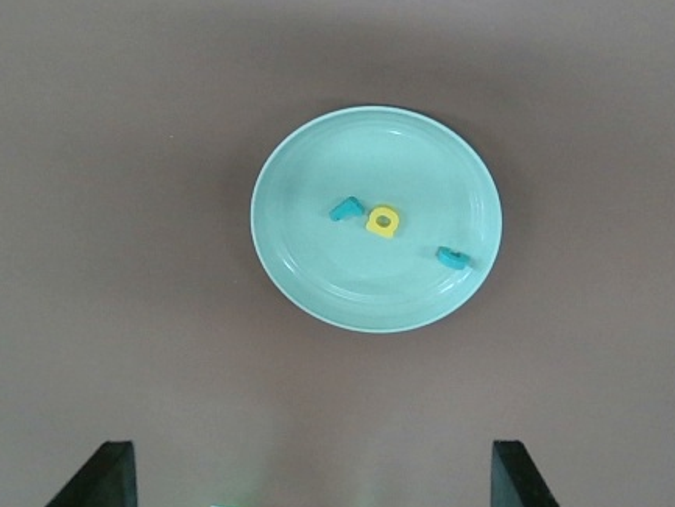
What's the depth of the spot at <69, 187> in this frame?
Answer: ~509 mm
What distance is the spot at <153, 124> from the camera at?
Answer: ~475 mm
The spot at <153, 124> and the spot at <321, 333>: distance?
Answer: ~232 mm
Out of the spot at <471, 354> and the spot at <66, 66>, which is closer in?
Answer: the spot at <66, 66>
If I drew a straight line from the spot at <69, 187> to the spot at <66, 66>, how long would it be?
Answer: ~103 mm
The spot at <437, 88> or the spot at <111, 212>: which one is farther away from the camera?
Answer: the spot at <111, 212>
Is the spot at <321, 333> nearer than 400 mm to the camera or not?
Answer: nope
